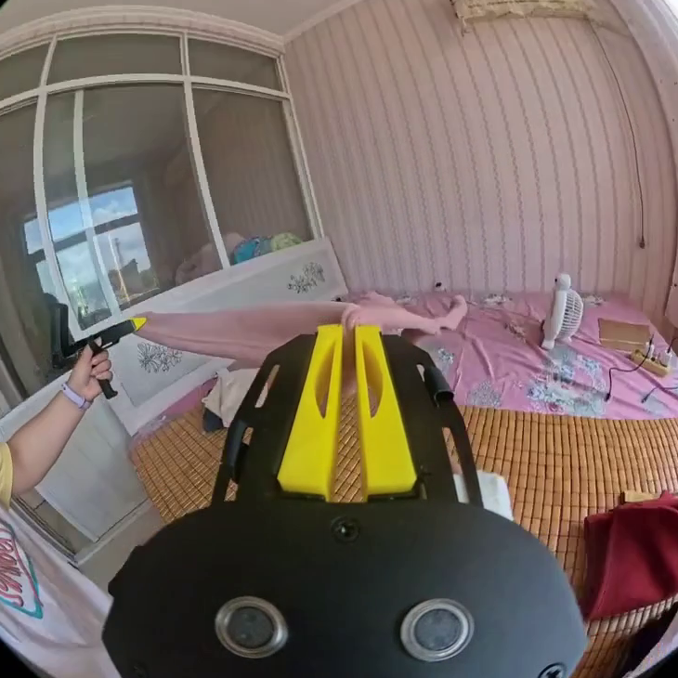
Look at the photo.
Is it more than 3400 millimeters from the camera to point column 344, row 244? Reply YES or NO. NO
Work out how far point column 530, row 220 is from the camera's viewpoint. about 1196 millimeters
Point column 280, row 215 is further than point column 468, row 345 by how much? about 785 millimeters
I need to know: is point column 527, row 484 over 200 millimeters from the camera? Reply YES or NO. YES
